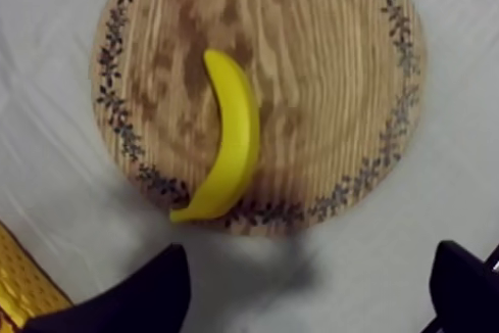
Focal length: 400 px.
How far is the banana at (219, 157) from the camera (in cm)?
37.1
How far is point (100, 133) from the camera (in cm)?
36.5
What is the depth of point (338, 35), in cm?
37.0
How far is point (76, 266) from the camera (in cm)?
36.6
